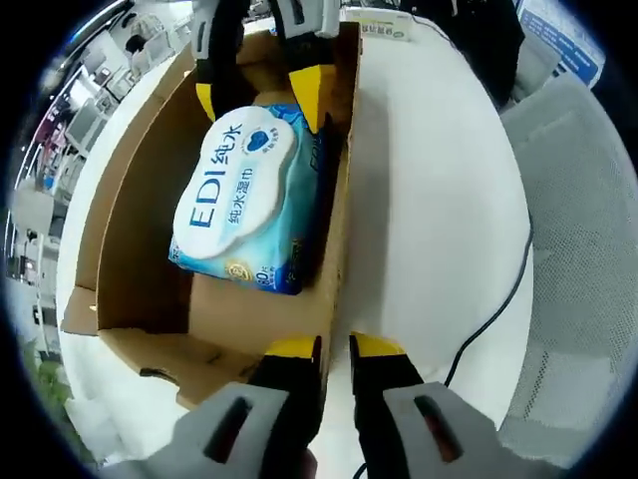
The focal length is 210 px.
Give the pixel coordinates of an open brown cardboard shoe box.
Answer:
(130, 200)

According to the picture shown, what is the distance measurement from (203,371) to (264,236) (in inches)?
3.27

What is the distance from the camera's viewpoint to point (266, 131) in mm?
112

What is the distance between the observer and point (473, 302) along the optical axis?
0.137 meters

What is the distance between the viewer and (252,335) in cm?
14.1

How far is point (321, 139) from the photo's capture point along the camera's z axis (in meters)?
0.137

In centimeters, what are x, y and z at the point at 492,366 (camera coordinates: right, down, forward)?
(14.3, 11.0, 12.0)

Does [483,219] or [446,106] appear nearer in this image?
[483,219]

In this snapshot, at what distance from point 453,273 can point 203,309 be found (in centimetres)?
20.6

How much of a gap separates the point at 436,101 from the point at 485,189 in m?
0.122

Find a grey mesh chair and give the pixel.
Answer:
(578, 249)

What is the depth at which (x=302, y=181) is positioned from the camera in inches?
4.72

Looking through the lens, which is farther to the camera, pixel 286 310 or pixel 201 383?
pixel 286 310

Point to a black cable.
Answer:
(490, 320)

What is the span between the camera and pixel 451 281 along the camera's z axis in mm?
143

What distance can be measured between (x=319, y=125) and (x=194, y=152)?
0.406 feet

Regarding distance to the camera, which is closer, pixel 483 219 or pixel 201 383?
pixel 201 383

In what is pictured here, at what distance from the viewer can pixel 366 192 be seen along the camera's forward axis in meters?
0.165

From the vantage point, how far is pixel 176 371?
7.1 cm

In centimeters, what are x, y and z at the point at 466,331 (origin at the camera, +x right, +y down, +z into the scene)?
(10.7, 7.1, 13.2)
